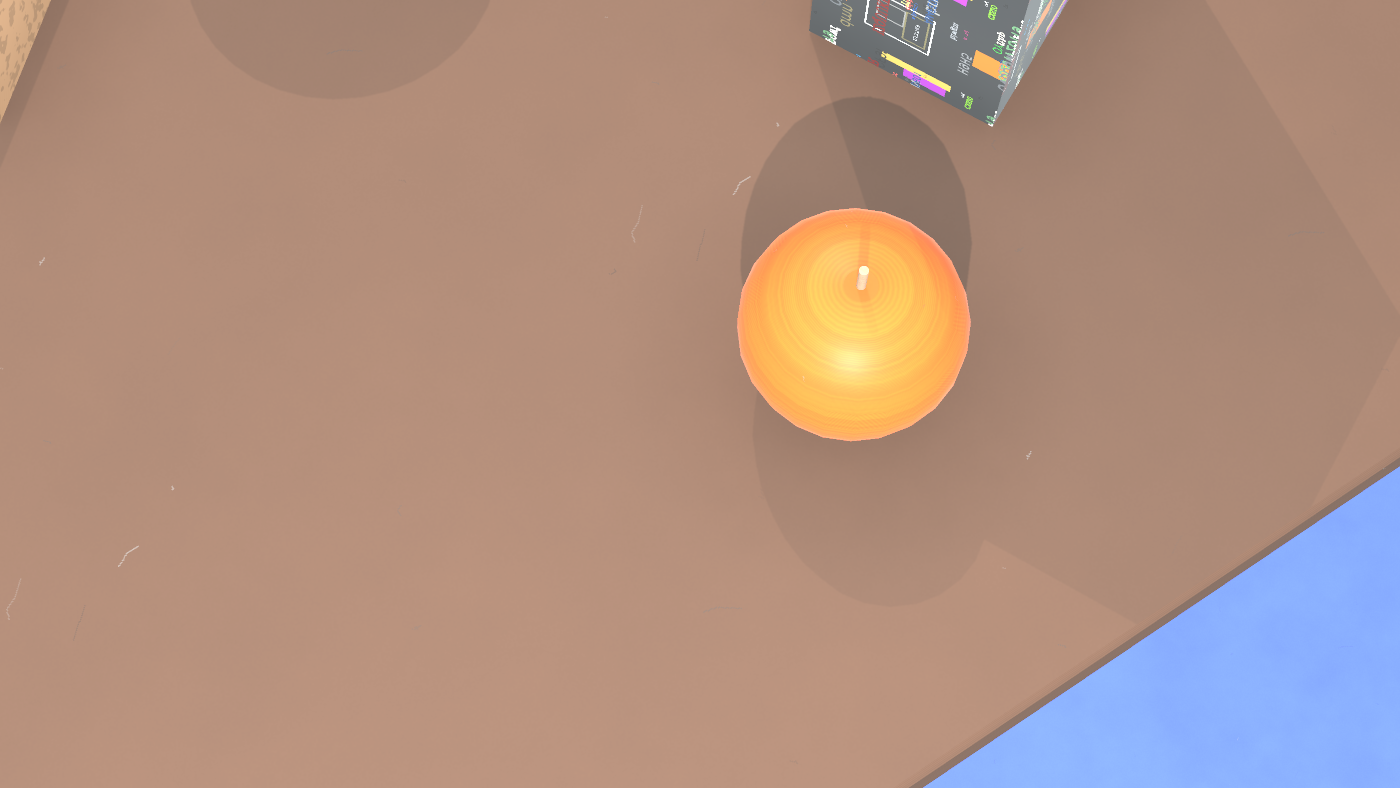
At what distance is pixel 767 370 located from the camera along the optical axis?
59.0cm

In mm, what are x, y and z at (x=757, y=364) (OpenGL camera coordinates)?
(15, 8, -593)

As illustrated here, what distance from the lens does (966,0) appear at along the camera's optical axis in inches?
23.68

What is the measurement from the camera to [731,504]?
2.031ft

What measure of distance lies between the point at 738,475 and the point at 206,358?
150mm

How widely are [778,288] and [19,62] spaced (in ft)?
0.770

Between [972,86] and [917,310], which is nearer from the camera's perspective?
[917,310]

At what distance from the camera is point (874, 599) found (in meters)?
0.611

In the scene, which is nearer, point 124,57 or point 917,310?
point 917,310

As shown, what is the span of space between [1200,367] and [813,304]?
122 millimetres

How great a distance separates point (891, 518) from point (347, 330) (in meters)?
0.158

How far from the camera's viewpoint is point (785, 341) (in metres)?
0.583

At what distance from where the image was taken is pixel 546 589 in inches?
24.06

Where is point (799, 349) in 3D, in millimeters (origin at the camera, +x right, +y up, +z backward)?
(25, 11, -581)

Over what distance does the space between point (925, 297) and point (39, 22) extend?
0.893 ft

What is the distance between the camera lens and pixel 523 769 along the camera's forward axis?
596 millimetres

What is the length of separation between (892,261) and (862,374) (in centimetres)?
3.0

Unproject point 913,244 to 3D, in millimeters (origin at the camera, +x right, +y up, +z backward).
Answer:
(55, 38, -589)

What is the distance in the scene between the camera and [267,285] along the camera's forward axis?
639 millimetres

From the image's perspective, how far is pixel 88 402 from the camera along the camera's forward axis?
2.058 ft
